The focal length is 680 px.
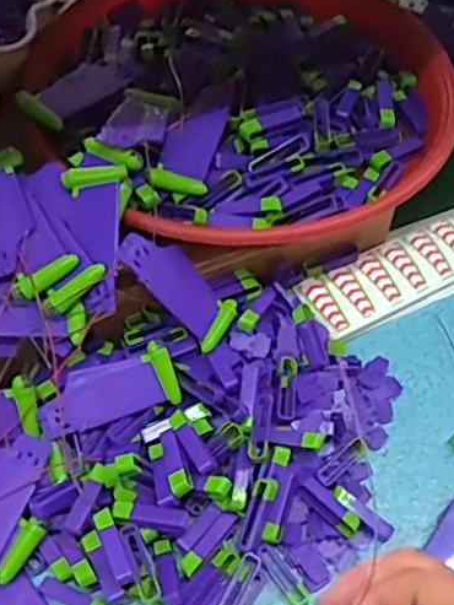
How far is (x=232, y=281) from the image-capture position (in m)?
0.482

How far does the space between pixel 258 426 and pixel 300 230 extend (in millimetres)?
131

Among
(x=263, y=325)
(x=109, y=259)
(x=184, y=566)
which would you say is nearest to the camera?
(x=184, y=566)

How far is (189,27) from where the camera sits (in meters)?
0.587

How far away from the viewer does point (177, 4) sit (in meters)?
0.625

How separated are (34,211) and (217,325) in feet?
0.440

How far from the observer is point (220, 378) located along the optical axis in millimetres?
452

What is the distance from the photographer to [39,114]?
0.503 m

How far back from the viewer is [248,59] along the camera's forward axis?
553mm

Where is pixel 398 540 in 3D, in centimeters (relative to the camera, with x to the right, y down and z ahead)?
(11.1, 15.4, 41.8)

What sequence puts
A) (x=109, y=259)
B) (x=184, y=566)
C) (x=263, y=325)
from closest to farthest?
(x=184, y=566) < (x=109, y=259) < (x=263, y=325)

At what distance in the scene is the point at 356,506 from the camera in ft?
1.356

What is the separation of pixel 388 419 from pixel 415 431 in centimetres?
2.1

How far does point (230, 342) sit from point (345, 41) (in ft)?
0.953

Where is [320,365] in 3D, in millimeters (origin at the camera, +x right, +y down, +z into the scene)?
(65, 44, 464)

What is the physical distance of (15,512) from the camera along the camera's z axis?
410 mm

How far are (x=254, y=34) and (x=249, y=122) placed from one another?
0.109 m

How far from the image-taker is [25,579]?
0.403 meters

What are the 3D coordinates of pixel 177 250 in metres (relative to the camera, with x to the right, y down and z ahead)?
(-0.031, -0.031, 0.456)

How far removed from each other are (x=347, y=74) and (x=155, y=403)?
300mm

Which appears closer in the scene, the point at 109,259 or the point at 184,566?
the point at 184,566

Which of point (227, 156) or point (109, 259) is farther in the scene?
point (227, 156)
